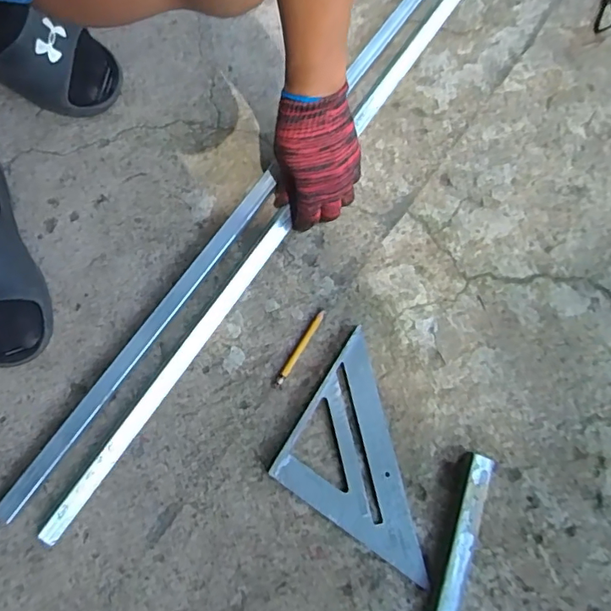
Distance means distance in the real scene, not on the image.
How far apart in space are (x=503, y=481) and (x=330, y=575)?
194mm

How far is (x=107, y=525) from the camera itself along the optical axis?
49.8cm

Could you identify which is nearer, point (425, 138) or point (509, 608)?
point (509, 608)

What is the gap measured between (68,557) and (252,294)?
321 millimetres

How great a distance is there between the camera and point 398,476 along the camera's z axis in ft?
1.764

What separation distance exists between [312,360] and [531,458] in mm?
234

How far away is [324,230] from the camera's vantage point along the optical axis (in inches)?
23.43

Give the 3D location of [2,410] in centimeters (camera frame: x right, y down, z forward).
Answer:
(-32.5, 11.3, 50.6)

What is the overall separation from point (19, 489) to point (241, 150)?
0.444m

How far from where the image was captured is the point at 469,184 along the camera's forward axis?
24.44 inches

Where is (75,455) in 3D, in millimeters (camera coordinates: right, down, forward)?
(-238, 154, 503)

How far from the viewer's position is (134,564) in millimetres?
495

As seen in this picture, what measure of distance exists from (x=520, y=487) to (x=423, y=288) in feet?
0.700

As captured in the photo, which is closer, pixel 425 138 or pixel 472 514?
pixel 472 514

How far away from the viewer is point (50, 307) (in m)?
0.521

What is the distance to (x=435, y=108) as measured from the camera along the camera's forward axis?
2.091ft

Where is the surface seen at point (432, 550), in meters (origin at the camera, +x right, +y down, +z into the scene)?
(0.115, 0.230, 0.531)

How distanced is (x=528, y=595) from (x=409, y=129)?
501 mm

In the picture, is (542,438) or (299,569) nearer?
(299,569)

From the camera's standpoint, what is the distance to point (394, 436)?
1.813 feet

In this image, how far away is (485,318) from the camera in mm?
589
